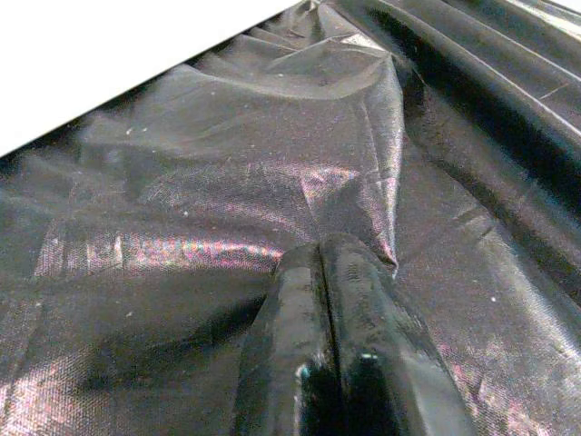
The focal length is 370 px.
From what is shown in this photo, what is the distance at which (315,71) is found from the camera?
161mm

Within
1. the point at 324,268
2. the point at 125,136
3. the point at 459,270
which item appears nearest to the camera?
the point at 324,268

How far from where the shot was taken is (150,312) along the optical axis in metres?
0.096

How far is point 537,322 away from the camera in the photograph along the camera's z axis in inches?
3.73

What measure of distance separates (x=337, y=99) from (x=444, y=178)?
1.91 inches

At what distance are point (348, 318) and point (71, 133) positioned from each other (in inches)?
6.03

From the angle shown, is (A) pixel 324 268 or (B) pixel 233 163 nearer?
(A) pixel 324 268

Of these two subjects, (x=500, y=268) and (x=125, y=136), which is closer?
(x=500, y=268)

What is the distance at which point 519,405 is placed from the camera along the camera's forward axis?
8.1 centimetres

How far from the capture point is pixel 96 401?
0.083 metres

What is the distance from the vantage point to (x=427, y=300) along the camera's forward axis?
9.8 cm

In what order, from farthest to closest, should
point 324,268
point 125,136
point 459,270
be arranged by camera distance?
point 125,136, point 459,270, point 324,268

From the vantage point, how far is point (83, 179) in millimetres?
135

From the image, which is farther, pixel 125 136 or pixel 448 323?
pixel 125 136

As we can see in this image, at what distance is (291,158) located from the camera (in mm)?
119

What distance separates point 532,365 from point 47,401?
0.368ft

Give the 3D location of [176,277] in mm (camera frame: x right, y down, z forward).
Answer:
(-32, 18, 103)

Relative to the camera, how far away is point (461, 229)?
11.3cm

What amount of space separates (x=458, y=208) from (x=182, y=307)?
0.090m

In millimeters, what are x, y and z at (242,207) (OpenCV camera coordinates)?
(-15, -2, 114)

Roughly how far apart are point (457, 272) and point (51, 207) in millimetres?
132

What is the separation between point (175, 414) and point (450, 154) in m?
0.119

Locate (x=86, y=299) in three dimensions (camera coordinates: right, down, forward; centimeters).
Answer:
(-5.6, 2.3, 10.0)
